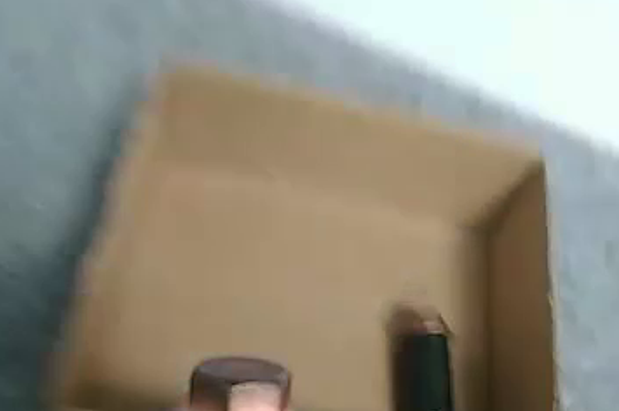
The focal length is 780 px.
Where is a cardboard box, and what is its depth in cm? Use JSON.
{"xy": [278, 216], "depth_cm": 32.9}
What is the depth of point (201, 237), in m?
0.316
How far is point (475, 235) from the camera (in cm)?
34.2
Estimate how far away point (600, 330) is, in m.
0.331
